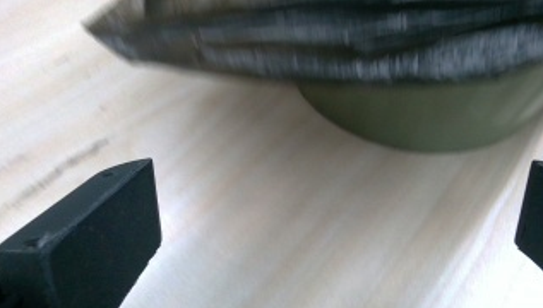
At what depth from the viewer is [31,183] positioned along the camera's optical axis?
20.0cm

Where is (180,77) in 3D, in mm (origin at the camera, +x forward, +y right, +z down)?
(237, -56, -47)

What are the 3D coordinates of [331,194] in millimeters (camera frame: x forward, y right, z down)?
(182, 30, 20)

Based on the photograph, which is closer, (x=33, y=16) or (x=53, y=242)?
(x=53, y=242)

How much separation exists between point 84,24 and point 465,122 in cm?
26.2

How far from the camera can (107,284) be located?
6.9 centimetres

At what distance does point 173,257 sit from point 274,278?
0.152ft

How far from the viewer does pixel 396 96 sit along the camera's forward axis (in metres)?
0.159

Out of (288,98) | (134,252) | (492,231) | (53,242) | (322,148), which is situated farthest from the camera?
(288,98)

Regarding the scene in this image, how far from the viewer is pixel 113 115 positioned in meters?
0.222

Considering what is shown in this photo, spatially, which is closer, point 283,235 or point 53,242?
point 53,242

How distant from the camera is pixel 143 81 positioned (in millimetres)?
238

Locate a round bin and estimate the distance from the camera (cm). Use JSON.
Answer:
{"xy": [447, 110], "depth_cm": 15.6}

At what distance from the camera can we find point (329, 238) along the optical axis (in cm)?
16.9

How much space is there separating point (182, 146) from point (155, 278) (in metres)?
0.070

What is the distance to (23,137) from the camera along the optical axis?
0.717ft

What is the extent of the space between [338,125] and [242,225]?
76 mm

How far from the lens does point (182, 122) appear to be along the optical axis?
0.215 m
